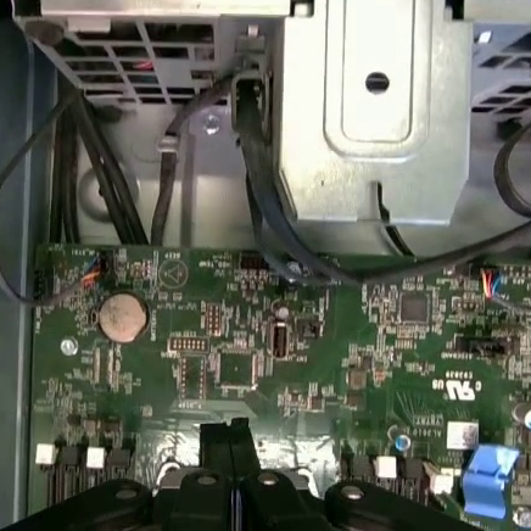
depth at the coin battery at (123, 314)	20 cm
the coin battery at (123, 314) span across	2 cm
